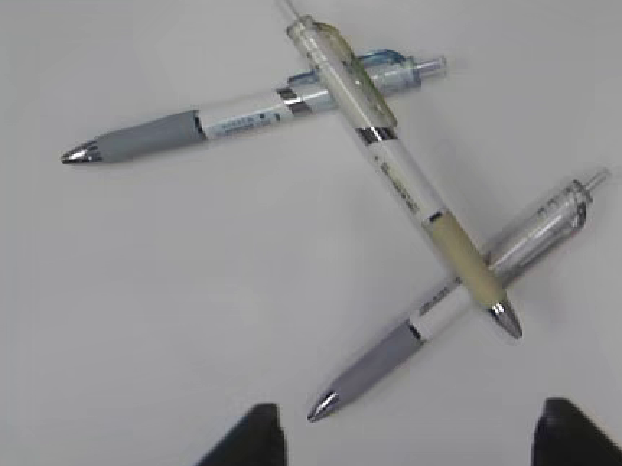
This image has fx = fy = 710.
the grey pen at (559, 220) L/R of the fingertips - Right.
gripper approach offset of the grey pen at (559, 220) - 15.3 centimetres.
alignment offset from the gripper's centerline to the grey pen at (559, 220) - Right by 6.1 centimetres / down by 2.0 centimetres.
